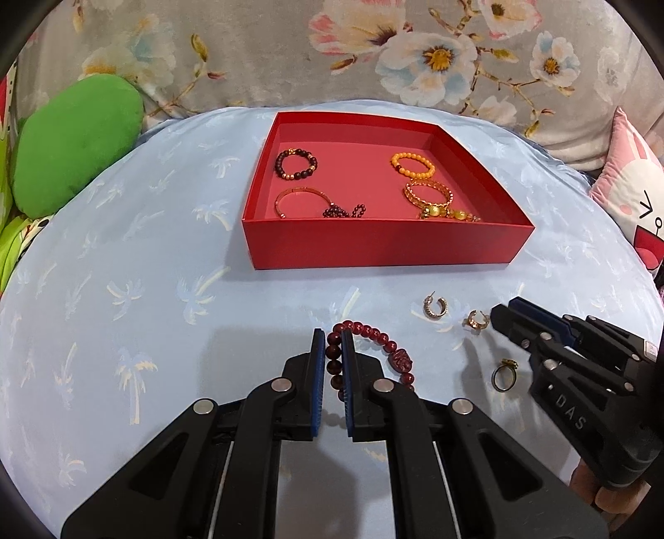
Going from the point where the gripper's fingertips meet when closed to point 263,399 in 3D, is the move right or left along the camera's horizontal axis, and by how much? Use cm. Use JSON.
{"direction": "left", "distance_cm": 2.0}

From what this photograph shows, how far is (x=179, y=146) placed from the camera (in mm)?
313

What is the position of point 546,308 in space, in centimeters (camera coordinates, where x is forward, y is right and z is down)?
(18.1, 20.7, 3.8)

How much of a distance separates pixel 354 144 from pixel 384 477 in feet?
1.234

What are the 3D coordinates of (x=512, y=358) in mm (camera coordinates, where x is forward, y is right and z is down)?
(152, 139, 69)

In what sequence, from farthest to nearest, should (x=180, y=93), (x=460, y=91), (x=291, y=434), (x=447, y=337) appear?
(x=460, y=91) → (x=180, y=93) → (x=447, y=337) → (x=291, y=434)

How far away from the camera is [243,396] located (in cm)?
13.1

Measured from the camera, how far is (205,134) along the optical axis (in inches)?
13.03

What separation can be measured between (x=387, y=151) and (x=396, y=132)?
0.036 metres

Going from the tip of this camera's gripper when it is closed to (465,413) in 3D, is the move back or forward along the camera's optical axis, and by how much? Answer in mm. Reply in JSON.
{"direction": "back", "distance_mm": 72}

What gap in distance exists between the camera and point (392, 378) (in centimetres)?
14.5

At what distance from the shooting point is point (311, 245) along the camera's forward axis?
17.0cm

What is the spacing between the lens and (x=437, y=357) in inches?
6.09

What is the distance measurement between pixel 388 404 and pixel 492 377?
0.129 meters

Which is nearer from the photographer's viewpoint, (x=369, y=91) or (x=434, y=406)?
(x=434, y=406)

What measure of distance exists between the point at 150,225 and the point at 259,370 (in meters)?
0.191

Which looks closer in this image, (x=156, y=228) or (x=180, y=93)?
(x=156, y=228)

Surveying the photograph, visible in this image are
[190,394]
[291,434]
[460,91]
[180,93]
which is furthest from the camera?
[460,91]

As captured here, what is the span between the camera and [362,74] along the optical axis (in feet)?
1.327

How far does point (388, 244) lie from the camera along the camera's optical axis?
175 millimetres

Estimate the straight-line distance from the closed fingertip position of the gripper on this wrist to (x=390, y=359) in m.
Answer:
0.047

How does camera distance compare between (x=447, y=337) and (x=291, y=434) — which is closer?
(x=291, y=434)

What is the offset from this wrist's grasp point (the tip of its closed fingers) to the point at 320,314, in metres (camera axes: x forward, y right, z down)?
(0.039, -0.008, -0.004)

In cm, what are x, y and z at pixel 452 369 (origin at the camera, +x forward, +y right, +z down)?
(14.9, 8.1, 6.7)

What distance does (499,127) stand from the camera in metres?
0.468

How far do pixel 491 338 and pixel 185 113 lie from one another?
66.0cm

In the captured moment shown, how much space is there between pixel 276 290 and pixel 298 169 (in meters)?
0.167
